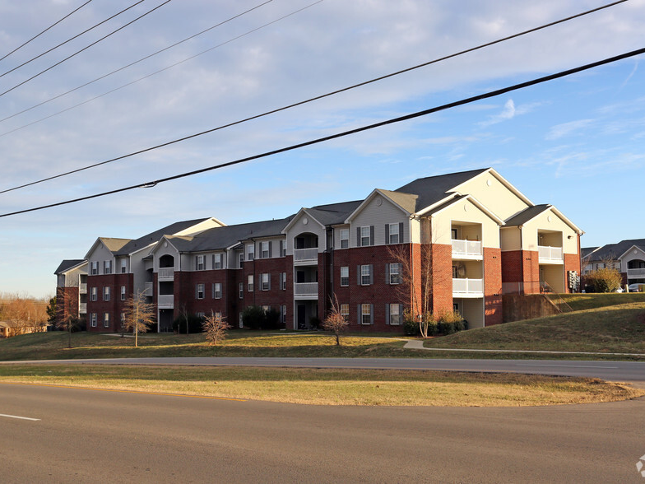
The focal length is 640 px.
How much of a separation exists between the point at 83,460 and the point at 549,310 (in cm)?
4168

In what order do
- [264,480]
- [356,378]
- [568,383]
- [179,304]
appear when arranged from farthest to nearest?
1. [179,304]
2. [356,378]
3. [568,383]
4. [264,480]

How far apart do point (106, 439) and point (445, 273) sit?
36421mm

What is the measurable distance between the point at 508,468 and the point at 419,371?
1435cm

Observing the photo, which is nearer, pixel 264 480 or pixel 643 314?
pixel 264 480

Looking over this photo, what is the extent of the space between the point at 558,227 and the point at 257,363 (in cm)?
3396

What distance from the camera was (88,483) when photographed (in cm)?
767

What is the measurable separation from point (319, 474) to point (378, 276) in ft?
124

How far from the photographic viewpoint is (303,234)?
5279 cm

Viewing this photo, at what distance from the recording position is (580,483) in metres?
7.20

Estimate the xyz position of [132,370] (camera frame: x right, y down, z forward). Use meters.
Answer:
(-8.09, 5.47, 27.45)

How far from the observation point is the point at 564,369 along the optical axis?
69.8 feet

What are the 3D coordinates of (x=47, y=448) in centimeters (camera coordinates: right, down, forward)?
(-414, 310, 973)

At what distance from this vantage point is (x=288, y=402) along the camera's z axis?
14850 mm

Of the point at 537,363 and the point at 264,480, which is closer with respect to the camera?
the point at 264,480

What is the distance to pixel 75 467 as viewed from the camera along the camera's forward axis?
8.49m

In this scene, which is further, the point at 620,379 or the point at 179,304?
the point at 179,304

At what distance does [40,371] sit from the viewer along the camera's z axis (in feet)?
94.6

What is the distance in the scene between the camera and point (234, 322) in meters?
62.6

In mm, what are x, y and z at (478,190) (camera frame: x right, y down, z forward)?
(12162, -4009, 50189)

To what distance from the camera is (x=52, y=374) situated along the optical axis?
2646 cm

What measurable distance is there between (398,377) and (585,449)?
39.2 feet

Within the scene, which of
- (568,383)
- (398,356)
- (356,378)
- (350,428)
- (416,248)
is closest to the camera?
(350,428)
